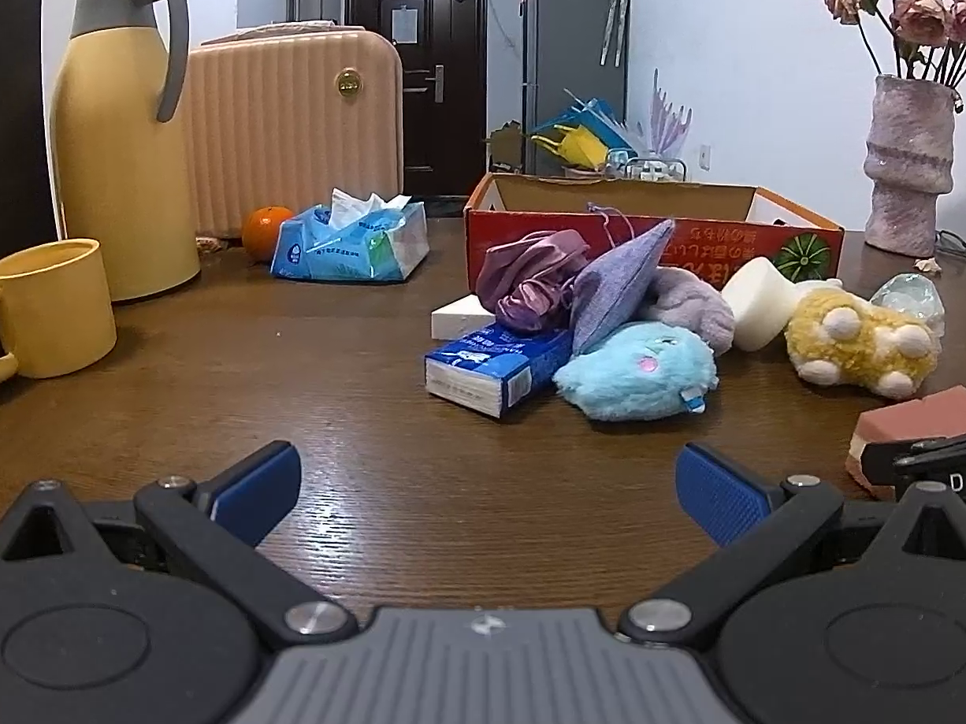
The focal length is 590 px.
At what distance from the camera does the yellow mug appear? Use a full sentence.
From where the picture was taken, the yellow mug is about 12 in away.

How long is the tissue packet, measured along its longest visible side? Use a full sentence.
The longest measurement of the tissue packet is around 6 in.

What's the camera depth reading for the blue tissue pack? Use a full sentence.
In this image, the depth of the blue tissue pack is roughly 12 in.

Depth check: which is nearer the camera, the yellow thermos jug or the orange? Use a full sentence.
Between the yellow thermos jug and the orange, the one closer to the camera is the yellow thermos jug.

